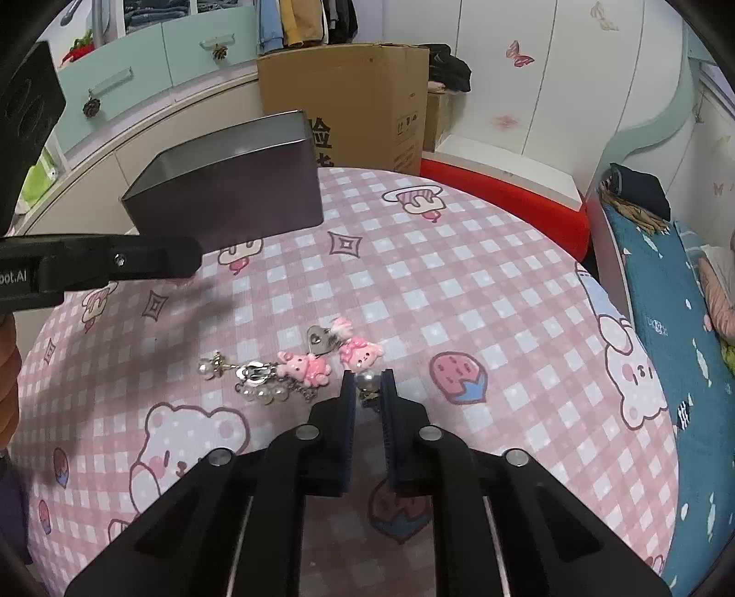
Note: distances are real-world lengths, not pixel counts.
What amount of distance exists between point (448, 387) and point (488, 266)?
0.091 meters

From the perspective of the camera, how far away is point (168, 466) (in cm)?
10.0

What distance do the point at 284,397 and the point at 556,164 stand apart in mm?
1469

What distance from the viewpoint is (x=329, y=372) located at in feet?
0.434

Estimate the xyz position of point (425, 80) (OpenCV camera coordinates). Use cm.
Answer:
(18.3, -73.6, 68.7)

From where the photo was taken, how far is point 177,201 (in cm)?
14.8

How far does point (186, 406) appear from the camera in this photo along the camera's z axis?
0.120 meters

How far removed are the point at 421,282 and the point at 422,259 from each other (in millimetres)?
19

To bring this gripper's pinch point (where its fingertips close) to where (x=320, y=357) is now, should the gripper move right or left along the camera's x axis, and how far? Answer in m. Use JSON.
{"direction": "left", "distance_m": 0.025}

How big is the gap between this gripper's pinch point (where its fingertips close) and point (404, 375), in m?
0.017

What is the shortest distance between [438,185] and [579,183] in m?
1.318

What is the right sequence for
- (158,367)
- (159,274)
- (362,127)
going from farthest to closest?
(362,127), (158,367), (159,274)

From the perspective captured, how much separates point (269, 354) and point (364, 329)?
51mm

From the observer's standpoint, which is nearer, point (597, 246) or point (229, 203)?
point (229, 203)

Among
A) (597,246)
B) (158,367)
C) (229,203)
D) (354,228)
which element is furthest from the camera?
(597,246)

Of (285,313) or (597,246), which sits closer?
(285,313)

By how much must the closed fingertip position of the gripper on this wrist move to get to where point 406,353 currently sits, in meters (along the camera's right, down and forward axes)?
(0.017, -0.014, 0.011)

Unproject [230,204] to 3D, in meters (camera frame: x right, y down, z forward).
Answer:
(-0.093, -0.069, 0.166)

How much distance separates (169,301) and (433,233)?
0.193 metres

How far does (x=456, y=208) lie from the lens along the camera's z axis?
213mm

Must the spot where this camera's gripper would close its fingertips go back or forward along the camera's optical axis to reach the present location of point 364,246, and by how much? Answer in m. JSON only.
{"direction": "forward", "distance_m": 0.057}

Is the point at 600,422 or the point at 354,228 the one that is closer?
the point at 600,422

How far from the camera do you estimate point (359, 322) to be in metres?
0.152

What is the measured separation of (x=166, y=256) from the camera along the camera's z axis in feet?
0.305

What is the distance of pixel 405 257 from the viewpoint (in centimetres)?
18.0

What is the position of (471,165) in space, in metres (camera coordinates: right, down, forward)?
(0.403, -0.559, 0.966)

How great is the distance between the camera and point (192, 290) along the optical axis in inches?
6.58
